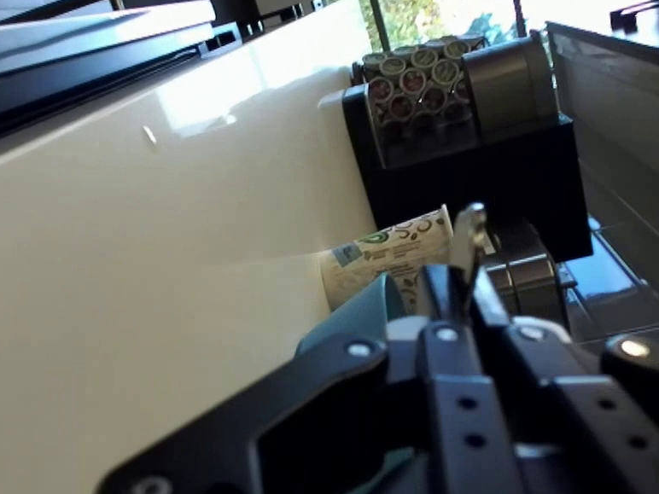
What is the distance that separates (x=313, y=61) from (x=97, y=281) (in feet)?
2.112

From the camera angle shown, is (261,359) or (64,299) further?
(261,359)

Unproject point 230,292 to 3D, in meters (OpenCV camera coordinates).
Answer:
(-0.050, 0.023, 0.318)

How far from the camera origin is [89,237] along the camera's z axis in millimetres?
206

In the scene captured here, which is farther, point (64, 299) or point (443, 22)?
point (443, 22)

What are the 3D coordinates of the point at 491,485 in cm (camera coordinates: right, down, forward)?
(2.0, 2.9, 7.7)

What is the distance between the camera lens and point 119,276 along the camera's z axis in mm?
217

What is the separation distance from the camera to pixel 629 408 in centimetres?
9.6

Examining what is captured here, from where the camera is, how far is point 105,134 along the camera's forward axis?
0.232 metres

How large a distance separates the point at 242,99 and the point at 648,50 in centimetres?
116.8

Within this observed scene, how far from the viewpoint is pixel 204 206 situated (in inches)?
12.16

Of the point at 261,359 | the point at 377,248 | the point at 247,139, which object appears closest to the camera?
the point at 261,359

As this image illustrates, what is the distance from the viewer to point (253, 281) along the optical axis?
1.163 feet

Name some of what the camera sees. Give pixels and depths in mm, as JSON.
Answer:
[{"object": "spoon", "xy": [469, 239], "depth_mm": 151}]

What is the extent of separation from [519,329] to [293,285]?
0.317m

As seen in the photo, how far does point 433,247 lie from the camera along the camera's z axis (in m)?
0.502

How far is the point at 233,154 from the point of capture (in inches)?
14.80

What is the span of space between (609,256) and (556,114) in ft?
1.704
